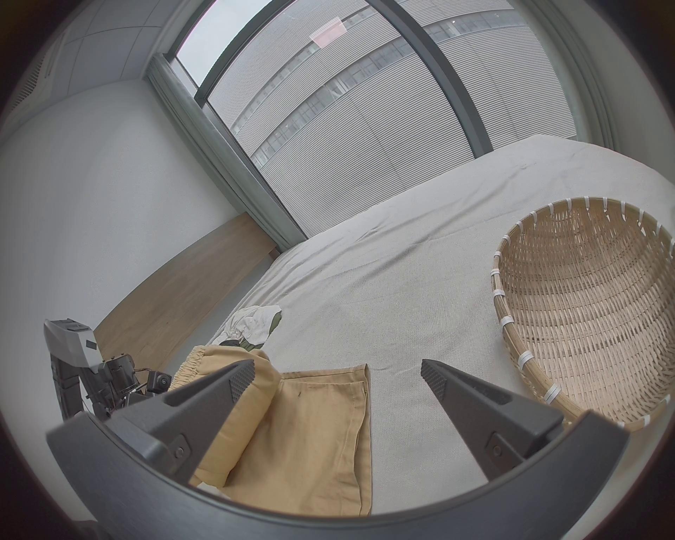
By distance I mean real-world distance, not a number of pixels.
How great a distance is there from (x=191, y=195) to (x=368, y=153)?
1307mm

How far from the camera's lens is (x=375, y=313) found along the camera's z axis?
0.338 metres

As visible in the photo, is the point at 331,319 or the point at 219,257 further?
the point at 219,257

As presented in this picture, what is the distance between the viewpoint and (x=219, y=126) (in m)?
1.058

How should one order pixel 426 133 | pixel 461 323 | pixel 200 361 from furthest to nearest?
1. pixel 426 133
2. pixel 461 323
3. pixel 200 361

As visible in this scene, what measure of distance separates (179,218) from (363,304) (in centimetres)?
135.9

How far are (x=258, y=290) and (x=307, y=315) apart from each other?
2.170 ft

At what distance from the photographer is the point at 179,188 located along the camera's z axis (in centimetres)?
100.8

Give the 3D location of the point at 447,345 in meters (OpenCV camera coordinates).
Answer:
(0.143, 0.095, 0.204)

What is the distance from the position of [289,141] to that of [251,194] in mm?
474

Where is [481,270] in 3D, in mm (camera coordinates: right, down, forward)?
(239, -1, 252)

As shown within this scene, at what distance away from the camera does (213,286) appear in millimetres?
996

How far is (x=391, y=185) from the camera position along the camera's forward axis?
3.552 ft

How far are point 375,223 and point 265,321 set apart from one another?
0.576 meters

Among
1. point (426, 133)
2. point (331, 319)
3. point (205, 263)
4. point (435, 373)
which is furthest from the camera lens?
point (205, 263)

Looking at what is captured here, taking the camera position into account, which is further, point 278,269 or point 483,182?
point 278,269

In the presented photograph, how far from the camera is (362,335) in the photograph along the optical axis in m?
0.311

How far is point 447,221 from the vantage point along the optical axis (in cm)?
42.6

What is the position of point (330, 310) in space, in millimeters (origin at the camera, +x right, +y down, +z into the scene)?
(-16, 95, 435)

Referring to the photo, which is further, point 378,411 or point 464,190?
point 464,190

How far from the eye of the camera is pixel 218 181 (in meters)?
1.233

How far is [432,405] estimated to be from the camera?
0.517 feet

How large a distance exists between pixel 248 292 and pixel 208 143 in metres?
1.168
